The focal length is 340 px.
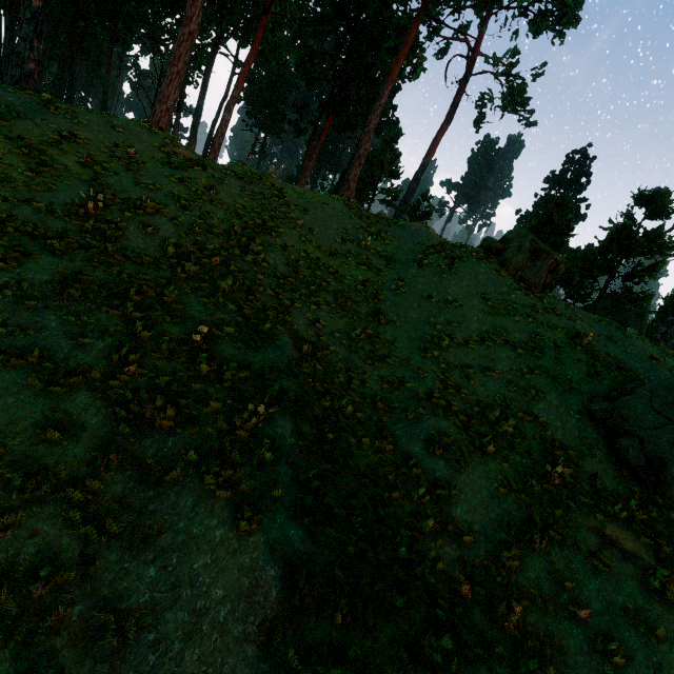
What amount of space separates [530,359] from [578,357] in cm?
232

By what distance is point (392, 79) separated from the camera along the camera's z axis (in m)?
23.1

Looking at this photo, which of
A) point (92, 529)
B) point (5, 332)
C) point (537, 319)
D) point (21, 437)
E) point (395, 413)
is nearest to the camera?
point (92, 529)

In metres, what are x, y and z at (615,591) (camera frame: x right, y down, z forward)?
(6.56, 5.99, 7.94)

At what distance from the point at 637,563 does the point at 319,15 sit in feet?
135

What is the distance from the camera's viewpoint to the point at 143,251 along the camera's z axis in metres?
11.3

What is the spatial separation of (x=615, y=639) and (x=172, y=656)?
9007 mm

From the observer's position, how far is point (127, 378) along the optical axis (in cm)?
743

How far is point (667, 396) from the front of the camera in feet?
35.8

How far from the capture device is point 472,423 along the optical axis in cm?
1117

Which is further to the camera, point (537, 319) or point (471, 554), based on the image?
point (537, 319)

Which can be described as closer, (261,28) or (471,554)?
(471,554)

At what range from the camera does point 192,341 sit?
9211mm

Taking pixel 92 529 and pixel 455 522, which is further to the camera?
pixel 455 522

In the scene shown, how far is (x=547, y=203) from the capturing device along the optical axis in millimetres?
56500

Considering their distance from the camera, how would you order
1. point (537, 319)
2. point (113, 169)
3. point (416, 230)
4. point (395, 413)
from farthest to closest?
1. point (416, 230)
2. point (537, 319)
3. point (113, 169)
4. point (395, 413)

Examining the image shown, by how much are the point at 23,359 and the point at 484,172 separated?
8917 centimetres

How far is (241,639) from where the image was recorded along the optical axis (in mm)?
5277

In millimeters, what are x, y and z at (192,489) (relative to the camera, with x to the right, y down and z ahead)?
(-2672, 2808, 6219)

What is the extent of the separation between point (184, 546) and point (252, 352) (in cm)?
520

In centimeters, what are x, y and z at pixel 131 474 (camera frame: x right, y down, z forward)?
(-380, 254, 622)

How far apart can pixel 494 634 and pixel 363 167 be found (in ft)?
152

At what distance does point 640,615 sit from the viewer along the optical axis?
7559mm
